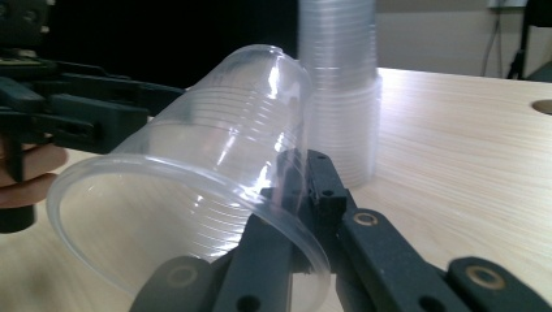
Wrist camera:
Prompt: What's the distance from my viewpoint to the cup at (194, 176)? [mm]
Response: Approx. 68 millimeters.

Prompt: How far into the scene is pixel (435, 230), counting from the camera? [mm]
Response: Approx. 206 millimeters.

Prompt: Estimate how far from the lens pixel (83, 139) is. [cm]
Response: Approx. 12.1 centimeters.

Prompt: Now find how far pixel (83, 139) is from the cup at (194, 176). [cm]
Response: Approx. 8.3 centimeters.

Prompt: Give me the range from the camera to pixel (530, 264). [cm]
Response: Approx. 17.6 centimeters.

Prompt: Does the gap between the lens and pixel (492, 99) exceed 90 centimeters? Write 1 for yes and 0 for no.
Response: 0

